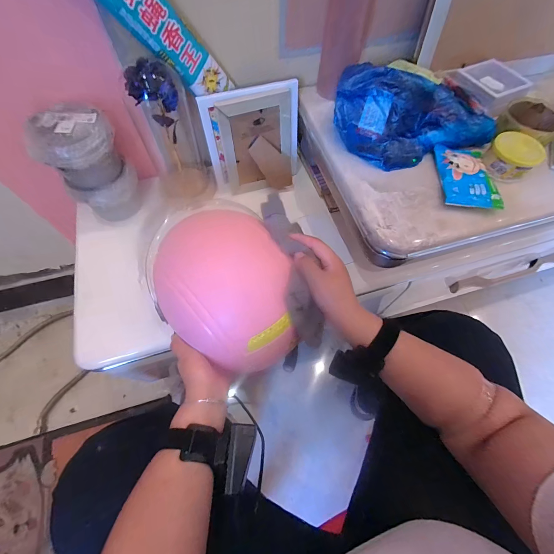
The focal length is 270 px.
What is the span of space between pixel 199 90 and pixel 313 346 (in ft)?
2.062

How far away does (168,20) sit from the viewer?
346 millimetres

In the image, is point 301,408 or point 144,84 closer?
point 144,84

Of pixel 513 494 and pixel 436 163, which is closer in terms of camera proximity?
pixel 513 494

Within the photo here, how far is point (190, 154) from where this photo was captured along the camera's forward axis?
1.591 feet

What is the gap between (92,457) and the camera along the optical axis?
1.137 feet

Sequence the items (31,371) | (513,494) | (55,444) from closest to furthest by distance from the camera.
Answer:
(513,494) < (55,444) < (31,371)

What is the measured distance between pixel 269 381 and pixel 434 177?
603mm

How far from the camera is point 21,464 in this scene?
0.631 meters

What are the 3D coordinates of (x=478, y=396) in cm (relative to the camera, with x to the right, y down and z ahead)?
(20.9, 12.4, 28.0)

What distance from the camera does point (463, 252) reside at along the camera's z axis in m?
0.649

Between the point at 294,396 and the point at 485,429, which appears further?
the point at 294,396

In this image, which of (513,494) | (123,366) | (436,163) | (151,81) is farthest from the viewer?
(123,366)

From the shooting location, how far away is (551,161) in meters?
0.410

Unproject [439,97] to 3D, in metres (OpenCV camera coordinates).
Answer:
(0.233, -0.257, 0.386)

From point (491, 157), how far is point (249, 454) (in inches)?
20.57

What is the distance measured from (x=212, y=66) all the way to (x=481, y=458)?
1.962ft

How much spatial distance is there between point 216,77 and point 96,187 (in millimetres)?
264

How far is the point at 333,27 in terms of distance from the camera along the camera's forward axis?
40.2 cm

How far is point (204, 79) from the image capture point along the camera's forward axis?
1.353 feet

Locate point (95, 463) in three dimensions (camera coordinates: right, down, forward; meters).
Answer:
(-0.233, 0.239, 0.346)

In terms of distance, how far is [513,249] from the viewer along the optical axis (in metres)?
0.688

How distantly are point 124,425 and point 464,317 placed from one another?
1.739 ft
